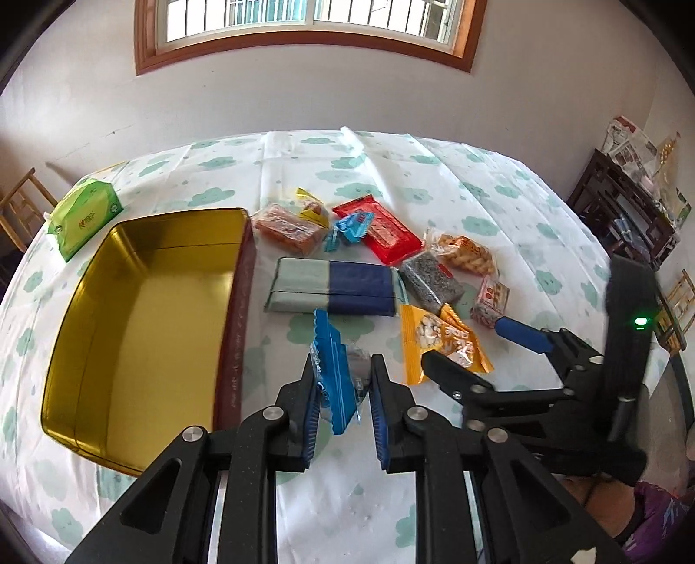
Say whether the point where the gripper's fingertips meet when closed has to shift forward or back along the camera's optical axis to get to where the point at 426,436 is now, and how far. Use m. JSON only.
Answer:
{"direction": "back", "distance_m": 0.064}

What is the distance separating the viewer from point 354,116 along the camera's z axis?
1.032 meters

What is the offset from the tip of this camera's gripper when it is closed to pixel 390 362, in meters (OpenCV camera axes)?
(0.036, 0.021, 0.082)

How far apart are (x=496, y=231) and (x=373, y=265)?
22.9 centimetres

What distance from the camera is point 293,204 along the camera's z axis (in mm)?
327

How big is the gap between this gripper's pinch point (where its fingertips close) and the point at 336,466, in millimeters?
88

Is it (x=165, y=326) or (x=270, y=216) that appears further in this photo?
(x=270, y=216)

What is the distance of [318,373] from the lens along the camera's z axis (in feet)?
0.328

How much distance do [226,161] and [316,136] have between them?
0.203 metres

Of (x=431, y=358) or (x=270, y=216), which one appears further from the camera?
(x=270, y=216)

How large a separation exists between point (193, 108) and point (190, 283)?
1.114 metres

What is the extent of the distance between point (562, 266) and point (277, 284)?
0.425 meters

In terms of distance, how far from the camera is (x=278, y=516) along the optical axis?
5.07 inches

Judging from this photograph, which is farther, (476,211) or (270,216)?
(476,211)

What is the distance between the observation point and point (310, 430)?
0.079 meters

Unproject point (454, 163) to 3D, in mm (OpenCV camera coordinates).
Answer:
(229, -280, 487)

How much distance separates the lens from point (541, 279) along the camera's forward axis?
30.0 cm

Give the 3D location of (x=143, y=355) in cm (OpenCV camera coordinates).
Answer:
(-18.1, 5.4, 18.4)

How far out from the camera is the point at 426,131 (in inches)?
44.90

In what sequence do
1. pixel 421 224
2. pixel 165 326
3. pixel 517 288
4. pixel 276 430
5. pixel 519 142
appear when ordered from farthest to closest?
1. pixel 519 142
2. pixel 421 224
3. pixel 517 288
4. pixel 165 326
5. pixel 276 430

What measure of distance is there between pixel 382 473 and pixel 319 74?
1.268 m

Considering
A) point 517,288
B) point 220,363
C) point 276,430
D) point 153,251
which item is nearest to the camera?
point 276,430

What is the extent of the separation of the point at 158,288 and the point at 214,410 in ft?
0.556

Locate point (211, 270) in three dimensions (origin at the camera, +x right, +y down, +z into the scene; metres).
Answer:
(-0.138, -0.025, 0.248)

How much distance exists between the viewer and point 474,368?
0.189 metres

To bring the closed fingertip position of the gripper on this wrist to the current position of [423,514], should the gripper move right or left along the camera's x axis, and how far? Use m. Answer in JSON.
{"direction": "right", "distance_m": 0.018}

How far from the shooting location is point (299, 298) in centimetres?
22.1
